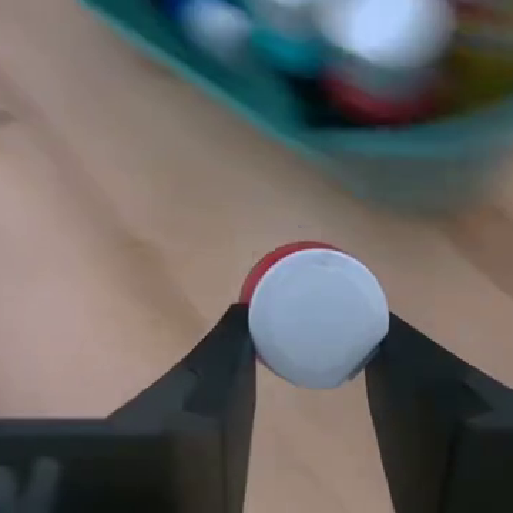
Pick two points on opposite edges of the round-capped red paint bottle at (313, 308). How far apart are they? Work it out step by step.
Real size ≈ 2.6 cm
Opposite edges: (271, 369), (351, 256)
Apparent size = √((351 − 271)² + (369 − 256)²) = 138 px
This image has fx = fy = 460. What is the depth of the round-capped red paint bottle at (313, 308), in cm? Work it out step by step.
Depth = focal length × real size ÷ apparent size = 460 × 2.6 ÷ 138 = 8.7 cm
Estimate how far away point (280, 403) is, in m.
0.213
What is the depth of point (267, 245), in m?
0.228
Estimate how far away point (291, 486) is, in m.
0.205
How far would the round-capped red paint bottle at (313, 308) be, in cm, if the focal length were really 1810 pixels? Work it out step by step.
Depth = focal length × real size ÷ apparent size = 1810 × 2.6 ÷ 138 = 34.1 cm
